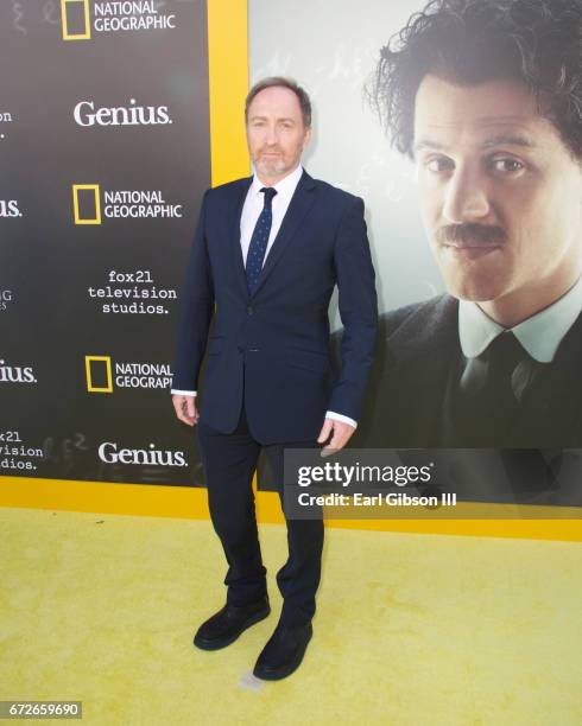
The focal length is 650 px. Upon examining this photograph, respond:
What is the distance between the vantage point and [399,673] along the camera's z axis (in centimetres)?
199

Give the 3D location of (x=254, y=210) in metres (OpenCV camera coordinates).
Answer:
(-0.11, -0.45, 1.92)

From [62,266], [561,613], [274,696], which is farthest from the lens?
[62,266]

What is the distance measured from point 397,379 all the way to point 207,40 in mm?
1546

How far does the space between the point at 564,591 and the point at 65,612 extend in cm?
181

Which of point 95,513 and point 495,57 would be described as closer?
point 495,57

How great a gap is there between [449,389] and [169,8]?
6.18 ft

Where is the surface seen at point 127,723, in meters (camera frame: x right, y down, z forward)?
(-0.44, 0.98, 1.78)

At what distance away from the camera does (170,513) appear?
3006 millimetres

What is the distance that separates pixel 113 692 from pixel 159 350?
138 centimetres

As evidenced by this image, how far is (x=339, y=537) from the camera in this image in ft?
9.28

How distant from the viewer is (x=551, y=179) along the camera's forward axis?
2453 mm

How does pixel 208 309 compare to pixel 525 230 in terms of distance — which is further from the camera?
pixel 525 230

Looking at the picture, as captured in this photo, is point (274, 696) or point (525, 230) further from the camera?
point (525, 230)

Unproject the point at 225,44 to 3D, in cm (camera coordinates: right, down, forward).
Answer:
(-26, -124, 254)

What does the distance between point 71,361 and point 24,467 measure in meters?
0.59

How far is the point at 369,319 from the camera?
1849 mm

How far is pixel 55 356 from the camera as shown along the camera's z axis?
291cm

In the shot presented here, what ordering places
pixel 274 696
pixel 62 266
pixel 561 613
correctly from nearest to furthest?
pixel 274 696 → pixel 561 613 → pixel 62 266

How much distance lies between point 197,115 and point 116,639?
1.97m

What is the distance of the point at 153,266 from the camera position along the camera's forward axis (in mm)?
2770

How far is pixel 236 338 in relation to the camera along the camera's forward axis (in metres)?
1.87

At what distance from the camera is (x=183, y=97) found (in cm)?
261
